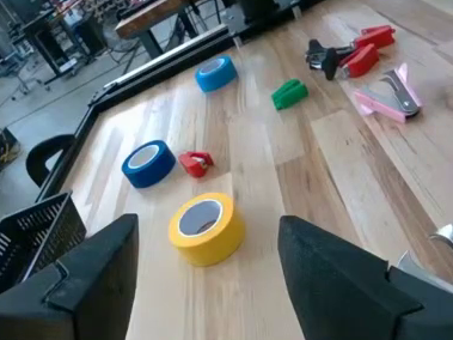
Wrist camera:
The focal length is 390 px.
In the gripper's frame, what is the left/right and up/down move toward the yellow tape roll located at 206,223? It's 10 millimeters right and 93 millimeters down in the gripper's frame.
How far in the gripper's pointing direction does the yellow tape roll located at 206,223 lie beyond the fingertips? 190 millimeters along the approach axis.
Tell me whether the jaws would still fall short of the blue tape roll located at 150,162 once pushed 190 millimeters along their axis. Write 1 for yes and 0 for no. 1
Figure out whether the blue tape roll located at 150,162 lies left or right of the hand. Left for the blue tape roll located at 150,162.
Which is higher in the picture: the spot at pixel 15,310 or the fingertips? The fingertips are higher in the picture.
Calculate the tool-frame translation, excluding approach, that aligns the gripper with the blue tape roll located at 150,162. Aligning the claw with the blue tape roll located at 150,162 in the tool frame takes 47 millimeters left and 86 millimeters down.
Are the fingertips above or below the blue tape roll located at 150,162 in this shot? The fingertips appear below the blue tape roll located at 150,162 in the shot.
